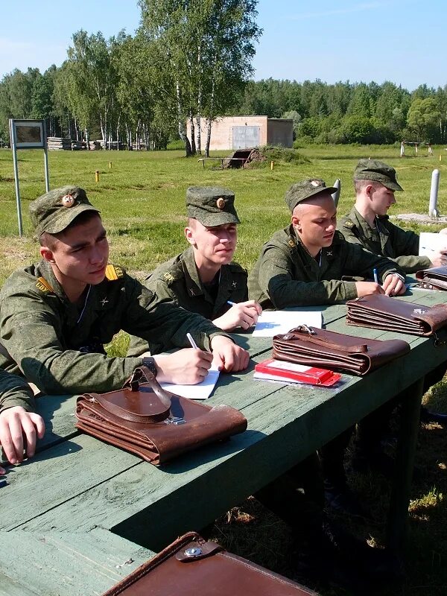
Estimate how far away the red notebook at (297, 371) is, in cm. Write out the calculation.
Endpoints: (254, 367), (340, 380)
True span ≈ 27.9 cm
Apparent span = √((340 − 254)² + (380 − 367)²) = 87 px
Focal length ≈ 720 px
Distance from the camera = focal length × true span ÷ apparent span = 720 × 27.9 ÷ 87 = 230.9 cm
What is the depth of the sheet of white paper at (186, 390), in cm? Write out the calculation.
Endpoints: (165, 390), (219, 371)
True span ≈ 17.7 cm
Apparent span = √((219 − 165)² + (390 − 371)²) = 57 px
Distance from the camera = focal length × true span ÷ apparent span = 720 × 17.7 ÷ 57 = 223.6 cm
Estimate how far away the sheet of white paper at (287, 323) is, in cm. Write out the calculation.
Endpoints: (255, 325), (323, 321)
True span ≈ 29.5 cm
Apparent span = √((323 − 255)² + (325 − 321)²) = 68 px
Distance from the camera = focal length × true span ÷ apparent span = 720 × 29.5 ÷ 68 = 312.4 cm
